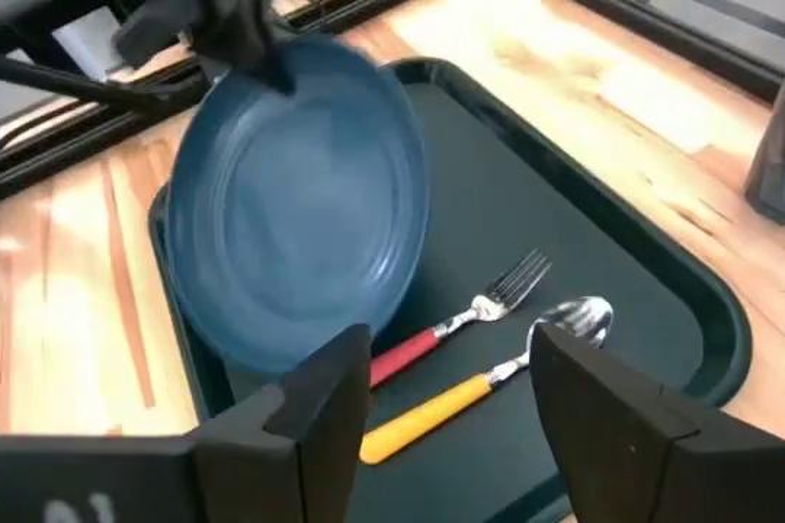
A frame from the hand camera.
[request] From this vantage point, how far off is the spoon in inches?
[reply] 12.5
[request] How far are the fingers' ends from the tray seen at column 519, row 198 in inches?
[reply] 12.7
[request] Should the hand be moved left or right to match up with the spoon?
[reply] right
[request] Please say whether the fork seen at column 512, row 285 lies to the right of the robot's hand. True or false?
[reply] true
